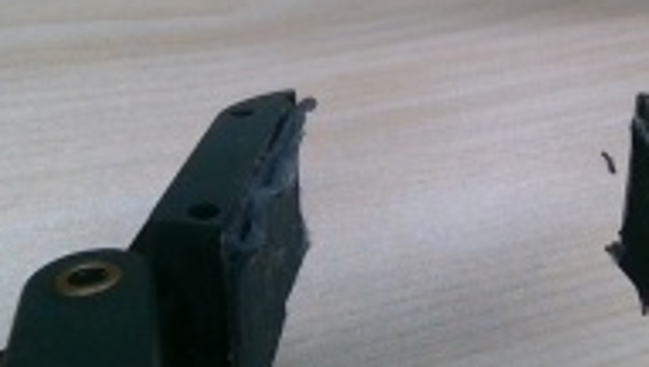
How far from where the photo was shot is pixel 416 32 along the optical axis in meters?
0.17

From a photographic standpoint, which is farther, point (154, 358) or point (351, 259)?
point (351, 259)

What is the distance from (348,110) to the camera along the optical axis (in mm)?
150

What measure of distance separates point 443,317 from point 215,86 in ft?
0.21

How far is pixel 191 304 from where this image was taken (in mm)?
73

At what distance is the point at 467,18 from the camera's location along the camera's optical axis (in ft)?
0.56

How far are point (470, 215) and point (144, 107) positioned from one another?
0.07m

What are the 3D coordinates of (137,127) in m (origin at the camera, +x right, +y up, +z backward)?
(-0.034, 0.011, -0.140)

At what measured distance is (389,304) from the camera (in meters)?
0.13

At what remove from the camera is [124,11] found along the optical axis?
0.16 m

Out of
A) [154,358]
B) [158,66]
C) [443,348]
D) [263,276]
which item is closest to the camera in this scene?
[154,358]

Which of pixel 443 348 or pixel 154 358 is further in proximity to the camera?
pixel 443 348

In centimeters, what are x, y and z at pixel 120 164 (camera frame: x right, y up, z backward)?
(-3.6, 0.4, -13.5)

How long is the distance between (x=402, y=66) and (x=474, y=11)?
0.03 metres

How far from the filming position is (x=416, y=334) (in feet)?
0.41

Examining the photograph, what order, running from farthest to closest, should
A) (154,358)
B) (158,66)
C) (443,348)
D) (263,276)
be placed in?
(158,66), (443,348), (263,276), (154,358)

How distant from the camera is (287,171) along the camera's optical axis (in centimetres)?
8.7

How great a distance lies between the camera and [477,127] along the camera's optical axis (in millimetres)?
153

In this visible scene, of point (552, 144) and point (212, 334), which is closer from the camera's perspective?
point (212, 334)

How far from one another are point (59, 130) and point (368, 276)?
61 millimetres

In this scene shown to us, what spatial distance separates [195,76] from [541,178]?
0.07 metres

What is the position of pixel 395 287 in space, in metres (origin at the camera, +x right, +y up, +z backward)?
(0.013, -0.018, -0.129)
